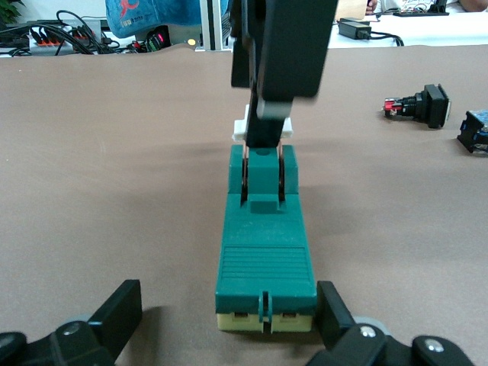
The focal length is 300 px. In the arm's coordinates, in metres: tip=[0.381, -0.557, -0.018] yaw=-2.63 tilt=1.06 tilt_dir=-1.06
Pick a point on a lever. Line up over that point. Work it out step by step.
Lever: at (240, 130)
Spot straight below the gripper: (227, 298)
Error right in the picture ≈ 0.007 m
Error up in the picture ≈ 0.087 m
Picture right, in the arm's axes = (cos(yaw), sin(yaw)) = (cos(-2.63), sin(-2.63)) = (-0.872, -0.490)
Picture up, in the arm's axes = (-sin(yaw), cos(yaw)) = (0.490, -0.872)
Move = error right · picture right + error up · picture up = 0.007 · (-0.872, -0.490) + 0.087 · (0.490, -0.872) = (0.037, -0.079) m
Goal = tip + move = (0.381, -0.557) + (0.037, -0.079) = (0.418, -0.636) m
Length of the move = √(0.037² + (-0.079)²) = 0.087 m
Already lined up (within 0.02 m)? 0.087 ≥ 0.02, so no
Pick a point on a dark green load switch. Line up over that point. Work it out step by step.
Dark green load switch: at (264, 237)
Spot straight below the gripper: (227, 298)
Error right in the picture ≈ 0.020 m
Error up in the picture ≈ 0.008 m
Picture right, in the arm's axes = (cos(yaw), sin(yaw)) = (cos(-2.63), sin(-2.63)) = (-0.872, -0.490)
Picture up, in the arm's axes = (-sin(yaw), cos(yaw)) = (0.490, -0.872)
Move = error right · picture right + error up · picture up = 0.020 · (-0.872, -0.490) + 0.008 · (0.490, -0.872) = (-0.014, -0.017) m
Goal = tip + move = (0.381, -0.557) + (-0.014, -0.017) = (0.367, -0.574) m
Length of the move = √((-0.014)² + (-0.017)²) = 0.022 m
Already lined up (within 0.02 m)? 0.022 ≥ 0.02, so no
